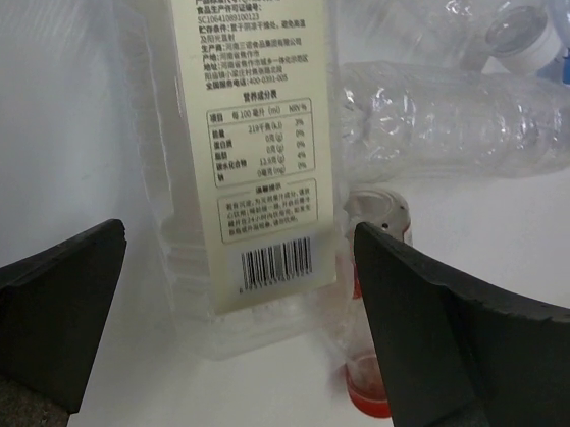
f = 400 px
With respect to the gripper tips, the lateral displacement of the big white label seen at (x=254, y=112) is 0.006 m to the right.
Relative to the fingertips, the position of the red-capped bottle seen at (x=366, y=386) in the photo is lower.
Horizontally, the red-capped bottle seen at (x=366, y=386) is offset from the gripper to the right.
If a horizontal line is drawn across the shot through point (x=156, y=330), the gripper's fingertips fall above it.
